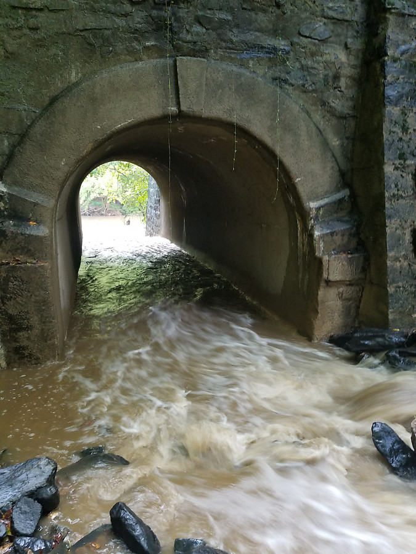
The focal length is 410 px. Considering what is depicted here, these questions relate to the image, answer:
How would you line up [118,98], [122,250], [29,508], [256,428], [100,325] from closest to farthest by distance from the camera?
[29,508], [256,428], [118,98], [100,325], [122,250]

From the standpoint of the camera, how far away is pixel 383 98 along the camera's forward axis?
3.78 metres

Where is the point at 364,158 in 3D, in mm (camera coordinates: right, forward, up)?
(1517, 4008, 1150)

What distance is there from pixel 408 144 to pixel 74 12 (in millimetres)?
3087

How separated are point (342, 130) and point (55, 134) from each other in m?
2.68

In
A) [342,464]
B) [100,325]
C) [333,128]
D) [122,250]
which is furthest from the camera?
[122,250]

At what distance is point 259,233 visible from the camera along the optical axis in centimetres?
546

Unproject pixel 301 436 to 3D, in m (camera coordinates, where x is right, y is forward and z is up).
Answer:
(0.63, 2.79, -1.08)

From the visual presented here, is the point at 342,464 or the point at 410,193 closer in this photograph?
the point at 342,464

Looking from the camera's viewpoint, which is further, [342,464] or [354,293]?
[354,293]

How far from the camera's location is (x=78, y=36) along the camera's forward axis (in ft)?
10.9

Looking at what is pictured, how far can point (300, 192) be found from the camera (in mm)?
4059

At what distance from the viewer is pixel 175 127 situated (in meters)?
4.22

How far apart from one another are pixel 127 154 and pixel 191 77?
386 cm

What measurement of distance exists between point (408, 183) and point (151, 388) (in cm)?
298

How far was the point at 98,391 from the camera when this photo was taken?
3.39m

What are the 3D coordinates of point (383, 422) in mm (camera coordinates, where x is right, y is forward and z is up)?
(1182, 2783, -981)

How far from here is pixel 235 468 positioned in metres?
2.50

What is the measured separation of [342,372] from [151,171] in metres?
7.72

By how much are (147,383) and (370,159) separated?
293 cm

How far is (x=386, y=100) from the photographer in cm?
377

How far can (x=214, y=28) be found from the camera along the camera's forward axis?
361 centimetres

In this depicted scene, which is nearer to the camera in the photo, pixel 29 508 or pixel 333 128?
pixel 29 508
